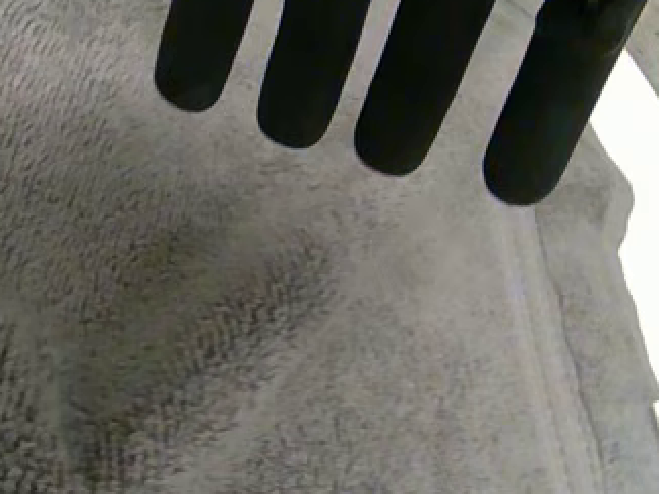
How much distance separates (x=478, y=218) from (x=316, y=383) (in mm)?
125

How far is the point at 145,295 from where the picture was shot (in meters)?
0.203

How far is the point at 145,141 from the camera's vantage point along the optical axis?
22.1cm

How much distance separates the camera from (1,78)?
19.9 centimetres

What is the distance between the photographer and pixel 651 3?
0.639 meters

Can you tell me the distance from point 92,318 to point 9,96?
0.062 metres

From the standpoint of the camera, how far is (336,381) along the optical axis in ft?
0.781

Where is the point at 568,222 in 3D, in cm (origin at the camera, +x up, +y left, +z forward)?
(1.1, -10.8, 38.3)

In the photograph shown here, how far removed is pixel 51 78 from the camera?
20.9cm

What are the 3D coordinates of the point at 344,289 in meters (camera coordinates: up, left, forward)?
(-0.013, -0.004, 0.252)

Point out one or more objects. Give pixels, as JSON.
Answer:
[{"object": "towel", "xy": [263, 385]}]

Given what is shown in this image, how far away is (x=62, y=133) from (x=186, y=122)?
0.040 meters

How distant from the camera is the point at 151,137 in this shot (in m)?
0.223

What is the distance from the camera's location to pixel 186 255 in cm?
21.5
